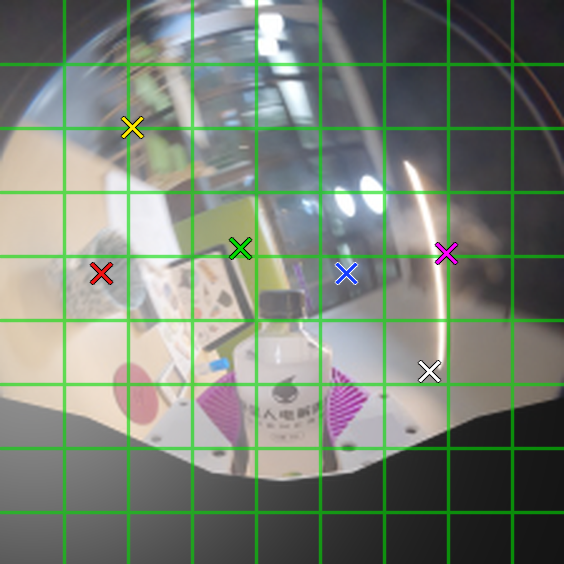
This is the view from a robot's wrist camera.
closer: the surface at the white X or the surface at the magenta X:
surface at the white X
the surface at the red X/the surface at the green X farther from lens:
surface at the green X
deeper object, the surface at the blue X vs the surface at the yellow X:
surface at the blue X
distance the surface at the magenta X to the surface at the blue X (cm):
147.7
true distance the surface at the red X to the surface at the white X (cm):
194.2
